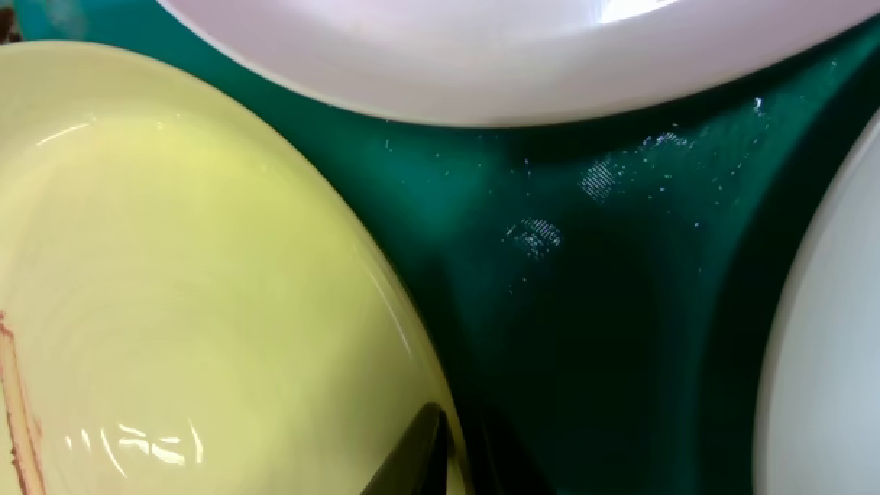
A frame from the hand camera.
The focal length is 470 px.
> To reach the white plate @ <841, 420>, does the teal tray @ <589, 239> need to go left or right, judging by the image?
right
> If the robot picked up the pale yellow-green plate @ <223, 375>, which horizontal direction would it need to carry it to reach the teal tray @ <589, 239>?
right
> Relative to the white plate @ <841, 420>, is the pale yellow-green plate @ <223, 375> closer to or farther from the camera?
farther
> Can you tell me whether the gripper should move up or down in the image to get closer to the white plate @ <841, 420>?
up
